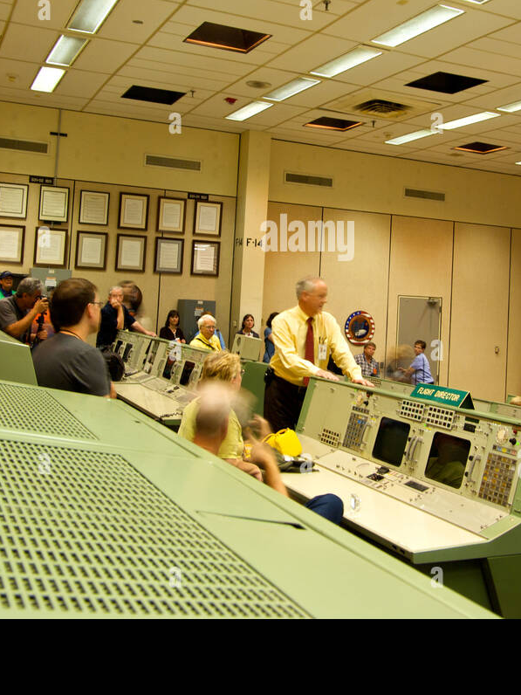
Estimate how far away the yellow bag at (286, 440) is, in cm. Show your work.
Endpoints: (266, 442), (300, 442)
Physical size ≈ 16.4 cm
Size in the image = 300 − 266 = 34 px
Focal length ≈ 710 px
Depth = focal length × physical size ÷ size in the image = 710 × 16.4 ÷ 34 = 342.5 cm
